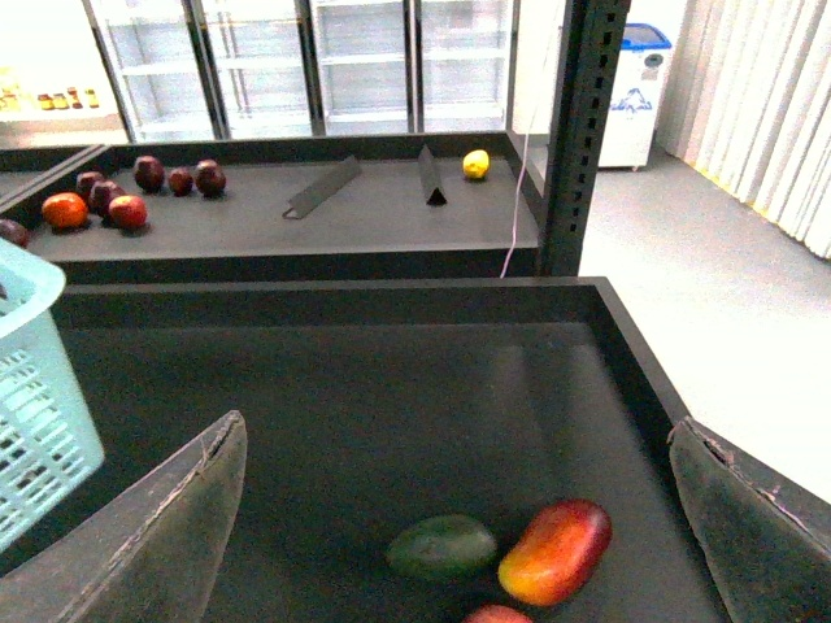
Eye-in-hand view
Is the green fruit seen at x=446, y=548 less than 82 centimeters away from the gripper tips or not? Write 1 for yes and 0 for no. 1
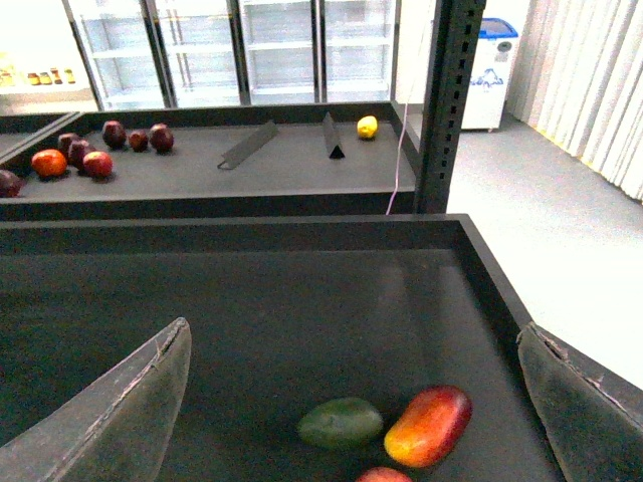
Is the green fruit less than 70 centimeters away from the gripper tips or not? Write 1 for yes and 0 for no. 1
